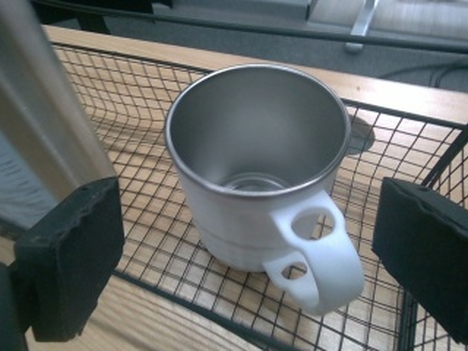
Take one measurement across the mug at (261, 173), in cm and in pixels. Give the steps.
Real span: about 11.9 cm
Endpoints: (252, 64), (271, 280)
Span in the image = sqrt((271 - 252)^2 + (280 - 64)^2) = 217 px
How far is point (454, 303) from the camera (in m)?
0.068
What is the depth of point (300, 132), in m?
0.193
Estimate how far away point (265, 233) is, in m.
0.149
